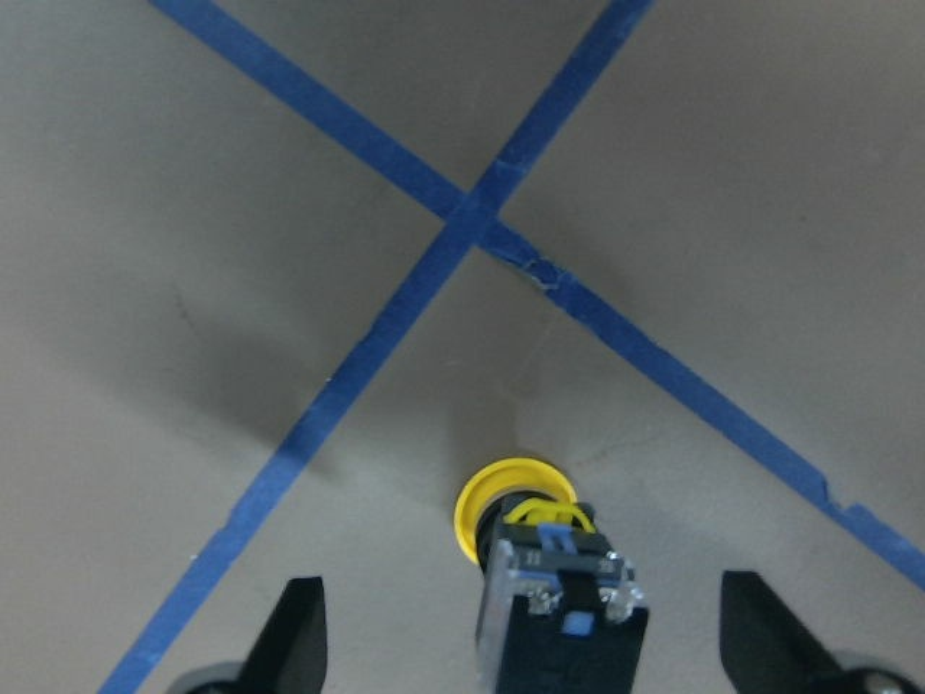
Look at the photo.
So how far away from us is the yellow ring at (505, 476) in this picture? 20.8 centimetres, roughly.
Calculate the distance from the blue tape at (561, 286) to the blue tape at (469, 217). Approximately 3.5 centimetres.
